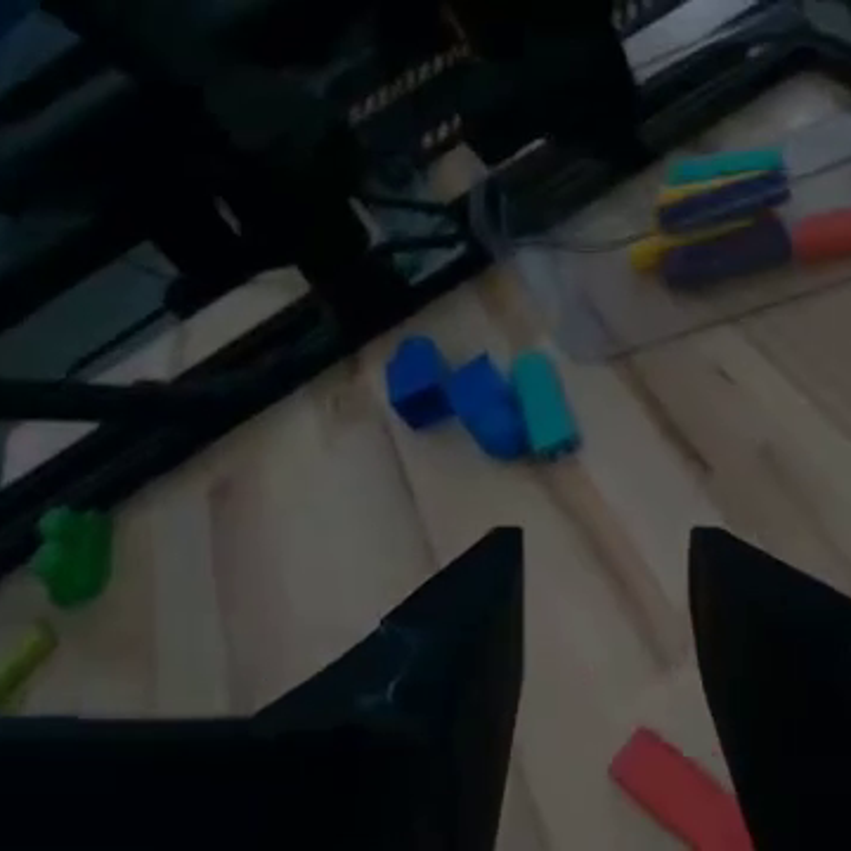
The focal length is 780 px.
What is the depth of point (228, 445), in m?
0.557
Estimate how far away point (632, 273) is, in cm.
49.7
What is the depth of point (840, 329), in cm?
40.7
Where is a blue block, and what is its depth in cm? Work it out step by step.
Pixel: (419, 365)
Opposite edges: (414, 336), (420, 428)
Size in the image = sqrt((420 - 414)**2 + (428 - 336)**2) = 92 px
Physical size ~ 6.0 cm
Depth = focal length * physical size / size in the image = 780 * 6.0 / 92 = 50.9 cm
